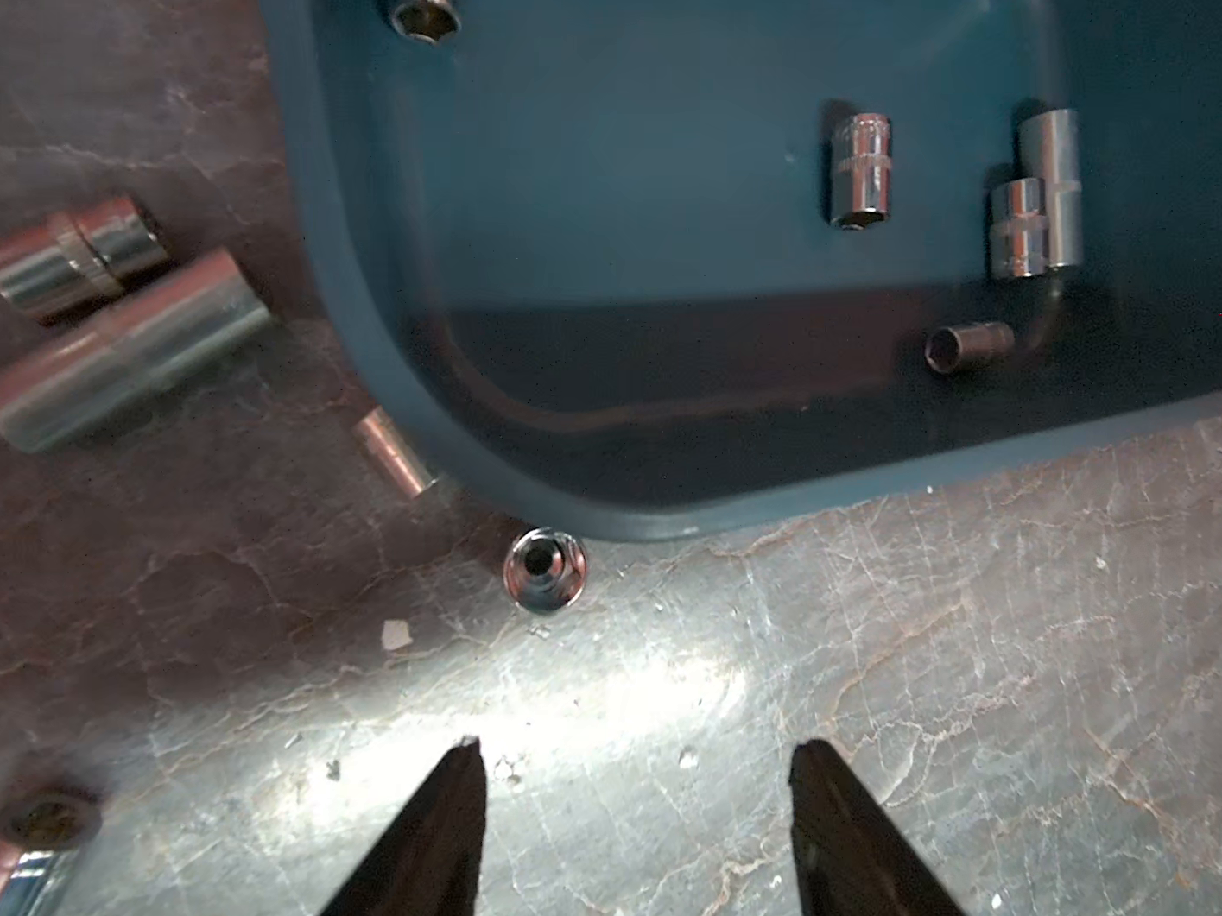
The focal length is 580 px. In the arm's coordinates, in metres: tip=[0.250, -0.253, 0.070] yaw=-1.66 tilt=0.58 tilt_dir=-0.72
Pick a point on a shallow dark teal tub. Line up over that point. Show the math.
Shallow dark teal tub: at (618, 328)
Going straight down, the gripper lands at: (552, 644)
Offset right in the picture ~ 0.017 m
Offset up in the picture ~ 0.078 m
Picture right, in the arm's axes = (cos(yaw), sin(yaw)) = (cos(-1.66), sin(-1.66)) = (-0.089, -0.996)
Picture up, in the arm's axes = (-sin(yaw), cos(yaw)) = (0.996, -0.089)
Move = offset right * picture right + offset up * picture up = 0.017 * (-0.089, -0.996) + 0.078 * (0.996, -0.089) = (0.076, -0.024) m
New position = tip + move = (0.250, -0.253) + (0.076, -0.024) = (0.326, -0.277) m
Distance to move = sqrt(0.076**2 + (-0.024)**2) = 0.080 m
Lined up before the move (within 0.02 m)? 0.080 >= 0.02, so no
